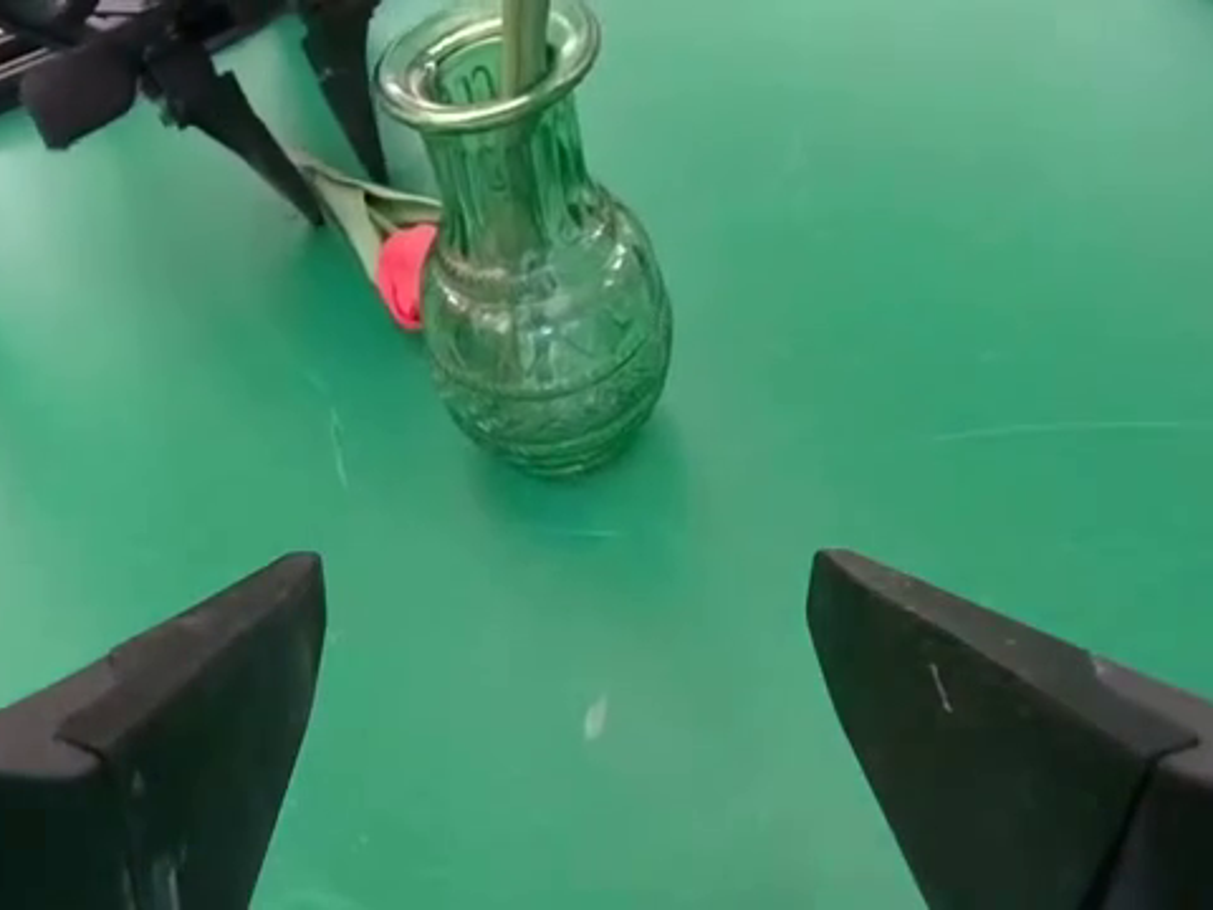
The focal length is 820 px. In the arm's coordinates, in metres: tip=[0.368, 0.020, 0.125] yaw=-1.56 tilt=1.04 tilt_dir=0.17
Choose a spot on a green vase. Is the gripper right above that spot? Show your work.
Green vase: at (544, 286)
Going straight down, the gripper lands at: (651, 814)
Error right in the image ≈ -0.008 m
Error up in the image ≈ 0.106 m
Image right, in the arm's axes = (cos(yaw), sin(yaw)) = (cos(-1.56), sin(-1.56)) = (0.011, -1.000)
Image up, in the arm's axes = (-sin(yaw), cos(yaw)) = (1.000, 0.011)
Move = error right × image right + error up × image up = -0.008 × (0.011, -1.000) + 0.106 × (1.000, 0.011) = (0.106, 0.009) m
Target = tip + move = (0.368, 0.020) + (0.106, 0.009) = (0.474, 0.029) m
Length of the move = √(0.106² + 0.009²) = 0.106 m
Lined up (within 0.02 m)? 0.106 ≥ 0.02, so no
